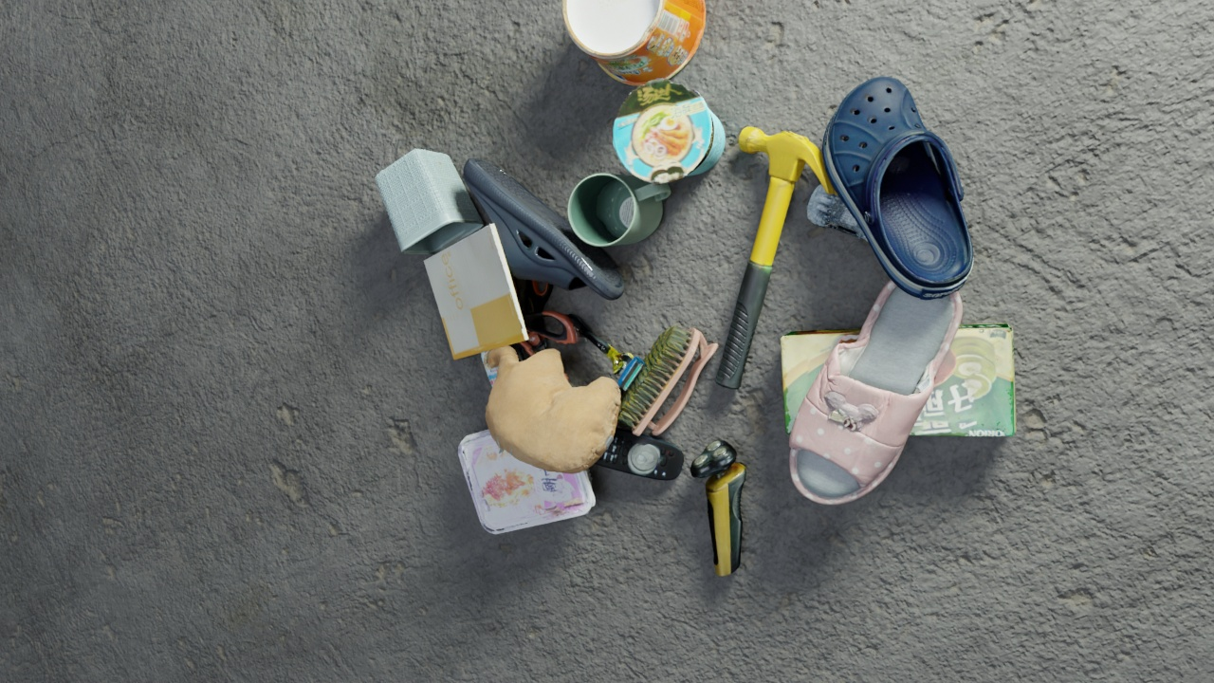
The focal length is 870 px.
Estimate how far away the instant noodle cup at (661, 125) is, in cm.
97.8
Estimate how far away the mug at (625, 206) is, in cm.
101.6
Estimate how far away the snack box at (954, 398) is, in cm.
95.0
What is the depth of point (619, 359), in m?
1.073
